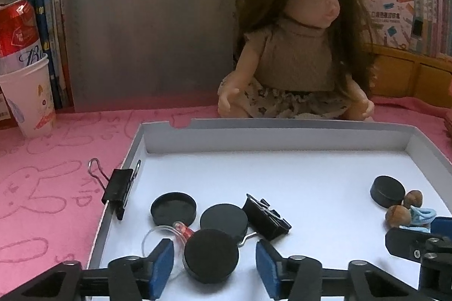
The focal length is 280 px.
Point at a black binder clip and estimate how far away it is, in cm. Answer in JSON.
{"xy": [267, 218], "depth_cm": 18.9}
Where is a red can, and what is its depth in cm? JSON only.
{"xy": [14, 31], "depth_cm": 22.6}
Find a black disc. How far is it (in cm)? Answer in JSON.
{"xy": [211, 255], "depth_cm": 16.1}
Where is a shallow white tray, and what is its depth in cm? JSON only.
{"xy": [437, 173], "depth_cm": 22.6}
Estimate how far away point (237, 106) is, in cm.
28.8
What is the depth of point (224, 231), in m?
0.187
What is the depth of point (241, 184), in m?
0.239
